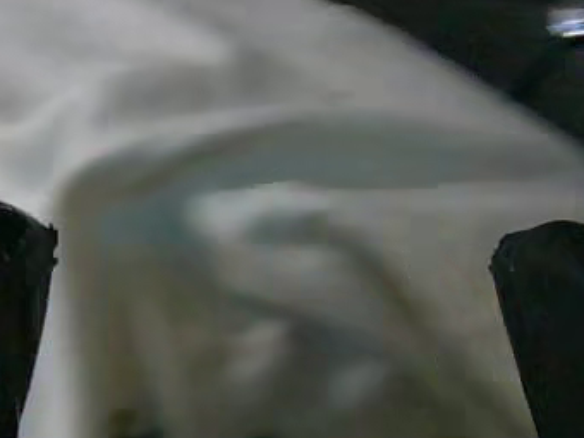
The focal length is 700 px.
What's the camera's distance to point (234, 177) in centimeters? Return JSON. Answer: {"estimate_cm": 15.6}
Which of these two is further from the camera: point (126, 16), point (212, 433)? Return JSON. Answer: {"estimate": "point (126, 16)"}
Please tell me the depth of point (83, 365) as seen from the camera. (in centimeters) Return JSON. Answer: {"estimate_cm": 14.4}
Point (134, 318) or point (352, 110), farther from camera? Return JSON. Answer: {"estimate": "point (352, 110)"}
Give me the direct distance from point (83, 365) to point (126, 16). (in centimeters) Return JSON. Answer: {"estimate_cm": 13.3}
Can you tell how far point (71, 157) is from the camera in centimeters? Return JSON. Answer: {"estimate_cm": 15.1}
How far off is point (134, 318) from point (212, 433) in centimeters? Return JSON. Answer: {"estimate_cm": 3.4}
